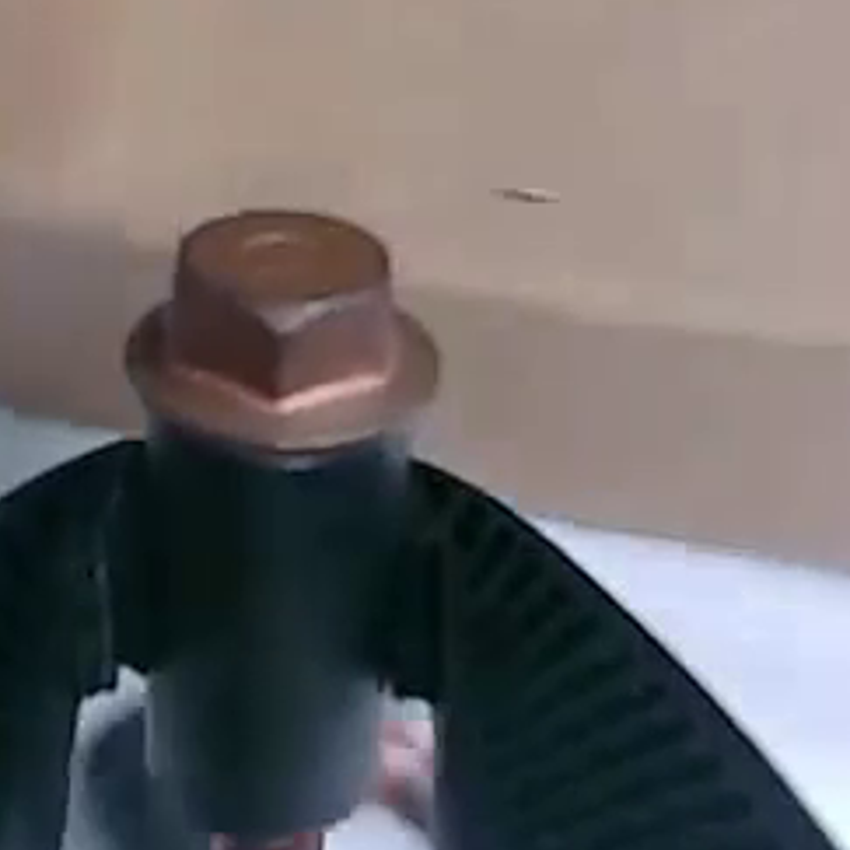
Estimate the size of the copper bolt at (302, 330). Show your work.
Physical size ≈ 2.3 cm
Endpoints: (138, 330), (421, 330)
Apparent size = 421 - 138 = 283 px
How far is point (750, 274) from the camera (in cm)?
24.8
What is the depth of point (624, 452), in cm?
20.9
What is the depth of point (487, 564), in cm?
12.4
